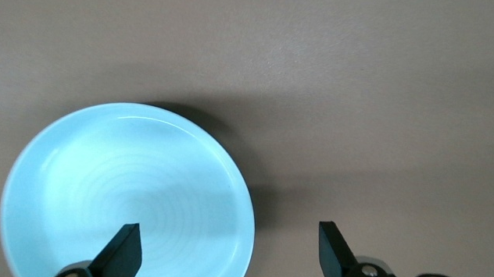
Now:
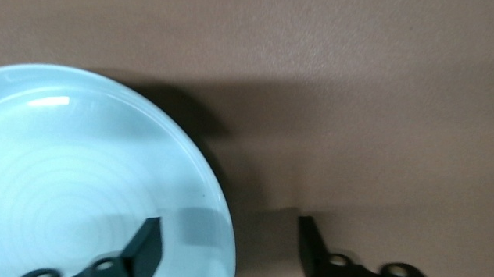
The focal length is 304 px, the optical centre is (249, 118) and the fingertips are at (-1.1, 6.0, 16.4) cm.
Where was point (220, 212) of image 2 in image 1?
[241, 193]
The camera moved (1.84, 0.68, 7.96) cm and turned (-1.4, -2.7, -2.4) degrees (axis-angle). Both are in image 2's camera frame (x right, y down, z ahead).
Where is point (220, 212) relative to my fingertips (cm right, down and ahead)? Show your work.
Same point in image 1: (241, 193)
Lens distortion: small
Corrected for the turn = (241, 193) rotated by (1.4, 2.7, 2.4) degrees = (252, 185)
Parallax in x = 252 − 220 = 32 px
Pixels from centre = 252 − 249 = 3 px
Depth = (focal length × move right − pixels from centre × move ahead) / parallax = (304 × 1.84 − 3 × 7.96) / 32 = (559.36 − 23.88) / 32 = 535.48 / 32 = 16.7 cm
Right of the camera = (x − centre x) × depth / focal length = (220 − 249) × 16.7 / 304 = -1.6 cm
Down from the camera = (y − centre y) × depth / focal length = (212 − 118) × 16.7 / 304 = 5.2 cm
Offset = (right, down, depth) − fingertips = (-1.6, 5.2, 16.7) − (-1.1, 6.0, 16.4) = (-0.5, -0.8, 0.3) cm
Would closing now pinch that exact spot? yes
